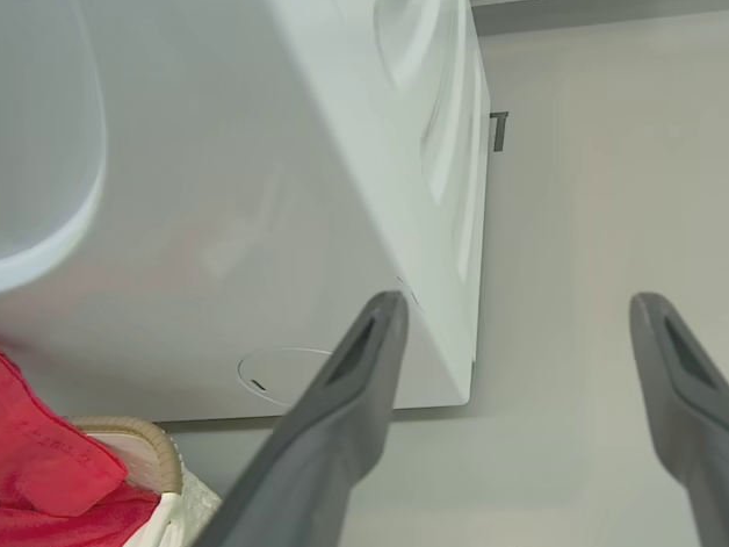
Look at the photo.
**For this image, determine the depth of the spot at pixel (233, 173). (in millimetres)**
285

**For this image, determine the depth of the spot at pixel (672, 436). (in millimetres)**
79

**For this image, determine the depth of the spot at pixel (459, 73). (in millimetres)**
551

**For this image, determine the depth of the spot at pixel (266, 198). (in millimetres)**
294

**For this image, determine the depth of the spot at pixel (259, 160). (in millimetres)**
277

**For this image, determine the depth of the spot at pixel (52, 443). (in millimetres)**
396

